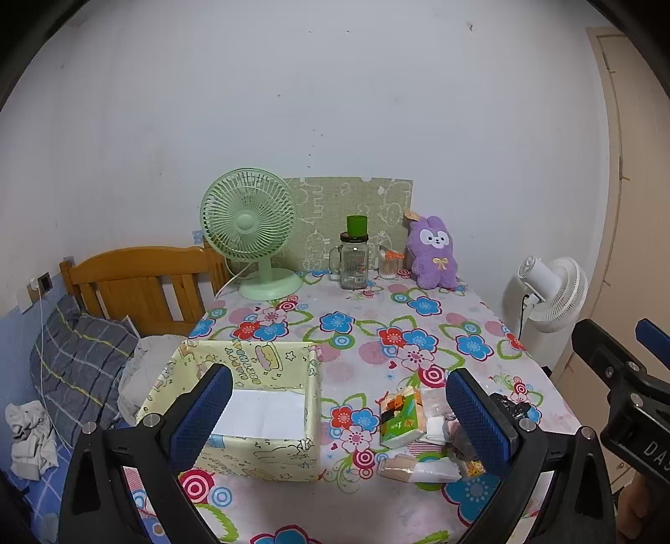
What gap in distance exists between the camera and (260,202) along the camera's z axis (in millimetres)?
490

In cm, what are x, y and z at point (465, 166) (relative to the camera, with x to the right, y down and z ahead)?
(39.9, -39.2, 66.0)

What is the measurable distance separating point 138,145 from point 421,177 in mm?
930

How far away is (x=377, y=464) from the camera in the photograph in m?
0.258

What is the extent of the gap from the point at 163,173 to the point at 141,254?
28.7cm

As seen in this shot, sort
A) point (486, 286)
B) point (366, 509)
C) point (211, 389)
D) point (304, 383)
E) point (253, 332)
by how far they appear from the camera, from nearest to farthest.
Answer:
1. point (211, 389)
2. point (366, 509)
3. point (304, 383)
4. point (253, 332)
5. point (486, 286)

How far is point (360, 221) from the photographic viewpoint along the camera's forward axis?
23.94 inches

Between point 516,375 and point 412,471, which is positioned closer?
point 412,471

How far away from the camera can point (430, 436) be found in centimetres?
27.2

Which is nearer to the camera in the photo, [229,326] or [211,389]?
[211,389]

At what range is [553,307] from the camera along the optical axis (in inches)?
24.82

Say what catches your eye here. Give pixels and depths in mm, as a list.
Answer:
- green cap [356,226]: 612 mm
- bed [148,298]: 775 mm
- green desk fan [251,234]: 512 mm
- purple plush rabbit [434,253]: 661 mm
- small jar [387,266]: 719 mm
- pale yellow fabric box [247,402]: 333 mm

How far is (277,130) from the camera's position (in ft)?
1.976

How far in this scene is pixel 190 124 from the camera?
0.559m

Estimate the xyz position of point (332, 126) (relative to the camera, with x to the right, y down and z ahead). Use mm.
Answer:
(-13, -459, 607)

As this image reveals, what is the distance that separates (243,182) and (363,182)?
0.355 meters

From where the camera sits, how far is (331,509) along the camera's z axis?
20.6 cm

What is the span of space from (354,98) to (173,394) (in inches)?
30.66
